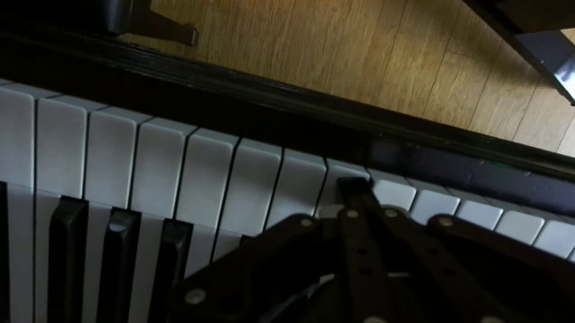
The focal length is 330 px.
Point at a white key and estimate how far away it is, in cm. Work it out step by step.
Pixel: (302, 173)
Opposite edges: (276, 187), (317, 198)
Apparent size = √((317 − 276)² + (198 − 187)²) = 42 px
Actual size ≈ 2.2 cm
Distance = focal length × actual size ÷ apparent size = 330 × 2.2 ÷ 42 = 17.3 cm
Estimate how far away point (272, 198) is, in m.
0.169
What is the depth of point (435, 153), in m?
0.181
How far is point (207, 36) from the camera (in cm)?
84.1
